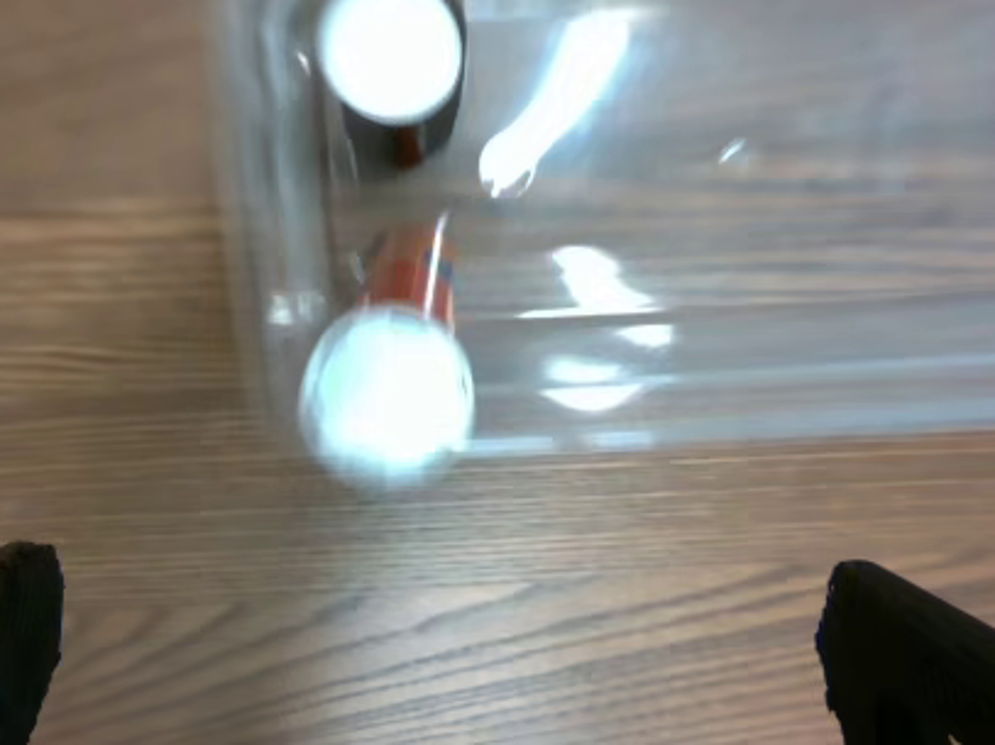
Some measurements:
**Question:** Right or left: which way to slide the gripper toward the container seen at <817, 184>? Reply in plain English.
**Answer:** In the photo, the container seen at <817, 184> is found to the right of the gripper.

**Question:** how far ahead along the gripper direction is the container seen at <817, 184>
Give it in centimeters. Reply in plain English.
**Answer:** To be level with the container seen at <817, 184>, the gripper must still advance 21.1cm.

